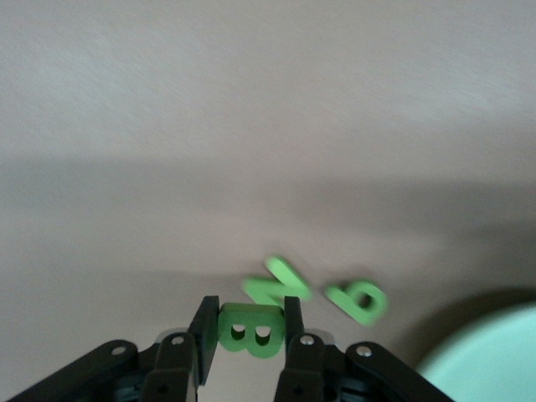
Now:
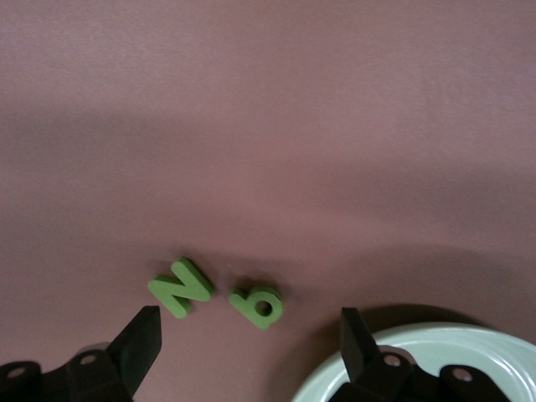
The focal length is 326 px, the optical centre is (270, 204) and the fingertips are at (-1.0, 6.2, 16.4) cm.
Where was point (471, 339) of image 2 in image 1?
out of view
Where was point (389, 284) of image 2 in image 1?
[494, 266]
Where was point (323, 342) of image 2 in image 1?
[428, 334]
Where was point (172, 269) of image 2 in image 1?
[268, 268]
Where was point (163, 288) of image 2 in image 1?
[259, 288]
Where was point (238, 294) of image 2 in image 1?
[336, 288]
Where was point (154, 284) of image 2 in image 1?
[248, 284]
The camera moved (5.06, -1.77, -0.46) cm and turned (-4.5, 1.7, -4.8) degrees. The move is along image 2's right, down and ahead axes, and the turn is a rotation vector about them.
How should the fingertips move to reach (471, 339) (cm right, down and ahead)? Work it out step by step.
In image 1: out of view, so can't triangulate
Estimated depth ≈ 19.9 cm
Right of the camera ≈ 12.4 cm
Down from the camera ≈ 8.4 cm
Offset = (right, down, depth) - fingertips = (12.4, 8.4, 19.9) - (-1.0, 6.2, 16.4) = (13.4, 2.2, 3.5) cm
Between the fingers? no
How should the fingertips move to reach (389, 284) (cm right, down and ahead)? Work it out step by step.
In image 1: (494, 266)
Lens distortion: small
Without the rotation = (494, 266) rotated by (4.5, -1.7, 4.8) degrees = (472, 256)
Disparity in x = 472 - 389 = 83 px
Pixels from centre = 472 - 270 = 202 px
Depth = (focal length * move right - pixels from centre * move ahead) / disparity = (326 * 5.06 - 202 * (-0.46)) / 83 = (1649.56 - (-92.92)) / 83 = 1742.48 / 83 = 21.0 cm
Right of the camera = (x - centre x) * depth / focal length = (389 - 270) * 21.0 / 326 = 7.7 cm
Down from the camera = (y - centre y) * depth / focal length = (284 - 204) * 21.0 / 326 = 5.2 cm
Offset = (right, down, depth) - fingertips = (7.7, 5.2, 21.0) - (-1.0, 6.2, 16.4) = (8.7, -1.0, 4.6) cm
Between the fingers? no
